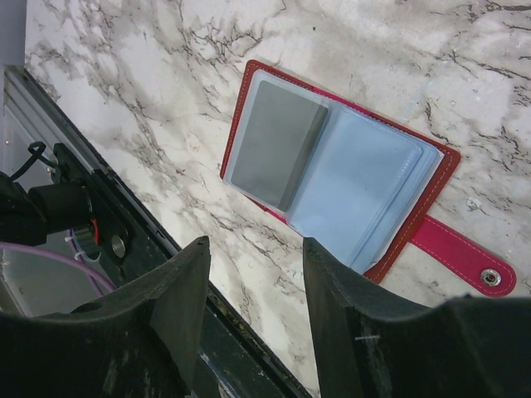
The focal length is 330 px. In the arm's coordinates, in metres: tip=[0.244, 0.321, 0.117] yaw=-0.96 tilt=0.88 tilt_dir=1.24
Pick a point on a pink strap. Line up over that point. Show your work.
Pink strap: pixel (463, 257)
Where the gripper would land: (339, 207)
Gap right in the picture ≈ 0.076 m
Gap up in the picture ≈ -0.023 m
Picture right, in the arm's axes = (cos(yaw), sin(yaw)) = (cos(-0.96), sin(-0.96)) = (0.574, -0.819)
Picture up, in the arm's axes = (-sin(yaw), cos(yaw)) = (0.819, 0.574)
Move = gap right × picture right + gap up × picture up = 0.076 × (0.574, -0.819) + (-0.023) × (0.819, 0.574) = (0.025, -0.075) m
Goal = tip + move = (0.244, 0.321) + (0.025, -0.075) = (0.269, 0.246) m
Distance to move = √(0.025² + (-0.075)²) = 0.079 m
Lined up to begin with (within 0.02 m)? 0.079 ≥ 0.02, so no
